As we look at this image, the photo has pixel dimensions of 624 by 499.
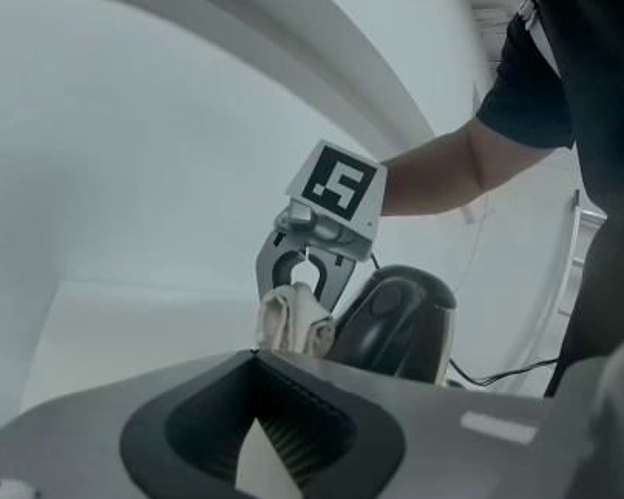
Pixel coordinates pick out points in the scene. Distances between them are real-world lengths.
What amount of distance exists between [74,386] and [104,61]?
1.617 feet

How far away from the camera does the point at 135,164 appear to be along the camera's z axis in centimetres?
32.4

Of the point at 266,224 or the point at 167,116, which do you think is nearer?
the point at 167,116

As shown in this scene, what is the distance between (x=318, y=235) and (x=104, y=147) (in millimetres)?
391

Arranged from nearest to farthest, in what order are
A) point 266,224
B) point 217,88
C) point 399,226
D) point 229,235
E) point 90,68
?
point 90,68 → point 217,88 → point 229,235 → point 266,224 → point 399,226

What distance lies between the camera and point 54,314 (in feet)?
0.682

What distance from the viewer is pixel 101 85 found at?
0.237 metres

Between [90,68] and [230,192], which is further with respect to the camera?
[230,192]

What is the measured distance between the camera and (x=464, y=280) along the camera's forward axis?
5.834 ft

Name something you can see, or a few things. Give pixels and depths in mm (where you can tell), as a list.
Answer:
- cloth [295,317]: 199 mm
- kettle [399,320]

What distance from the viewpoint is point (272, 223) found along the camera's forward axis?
22.86 inches

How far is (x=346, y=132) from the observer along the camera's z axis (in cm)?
67.0

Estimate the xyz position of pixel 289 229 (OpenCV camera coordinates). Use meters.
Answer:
(-0.023, -0.021, 0.239)

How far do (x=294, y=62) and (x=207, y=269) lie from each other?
54.8 centimetres

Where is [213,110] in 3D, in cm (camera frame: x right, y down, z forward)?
(-18.4, -28.0, 39.2)

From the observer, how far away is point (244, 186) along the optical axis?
0.495 meters

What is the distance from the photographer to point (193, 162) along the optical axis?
40.0 cm

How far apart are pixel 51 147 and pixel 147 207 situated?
207 millimetres
